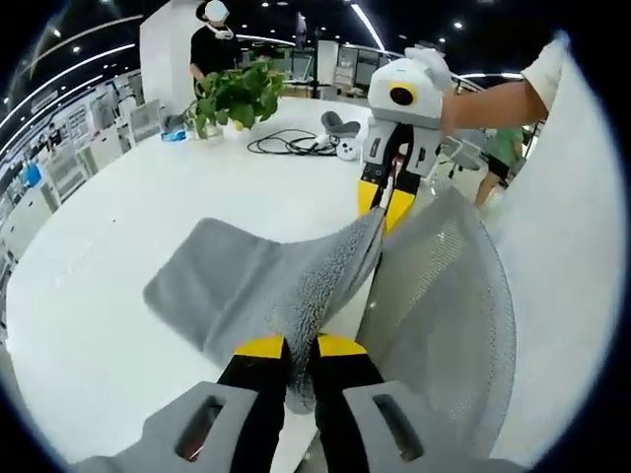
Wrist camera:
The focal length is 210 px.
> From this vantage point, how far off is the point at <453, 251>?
23 cm, roughly.
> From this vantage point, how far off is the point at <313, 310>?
11 cm, roughly.
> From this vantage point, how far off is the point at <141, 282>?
27 cm, roughly.
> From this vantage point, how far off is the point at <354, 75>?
505 cm, roughly.
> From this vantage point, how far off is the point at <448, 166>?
234 cm, roughly.
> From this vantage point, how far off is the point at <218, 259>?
31 cm, roughly.
